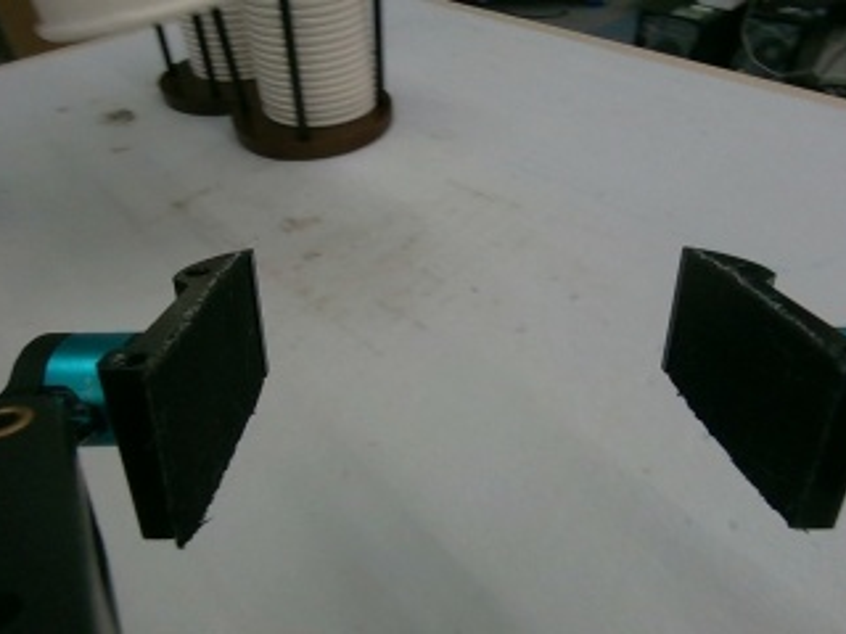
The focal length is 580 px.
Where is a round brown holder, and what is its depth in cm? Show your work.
Location: (270, 138)
Endpoints: (236, 131), (387, 125)
Size in pixels = sqrt((387 - 236)^2 + (131 - 125)^2) = 151 px
True size ≈ 9.6 cm
Depth = focal length * true size / size in pixels = 580 * 9.6 / 151 = 36.9 cm
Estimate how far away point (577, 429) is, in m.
0.20
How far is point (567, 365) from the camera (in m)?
0.23
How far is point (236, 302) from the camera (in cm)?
10.3
